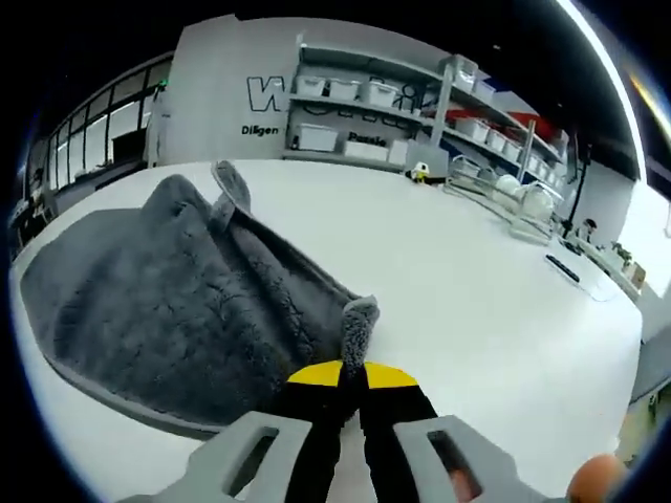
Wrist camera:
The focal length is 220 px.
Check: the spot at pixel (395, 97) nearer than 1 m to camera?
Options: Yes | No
No

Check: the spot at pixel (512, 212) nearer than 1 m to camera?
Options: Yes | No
Yes

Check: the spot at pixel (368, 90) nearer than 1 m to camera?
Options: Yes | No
No

